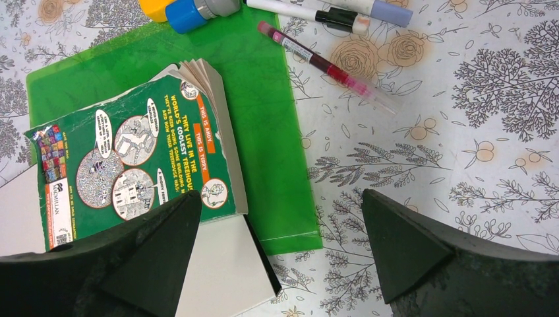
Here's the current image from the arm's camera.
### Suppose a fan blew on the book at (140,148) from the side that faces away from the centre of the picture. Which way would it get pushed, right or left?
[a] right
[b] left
a

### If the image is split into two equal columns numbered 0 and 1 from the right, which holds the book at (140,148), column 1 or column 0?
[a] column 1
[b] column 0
a

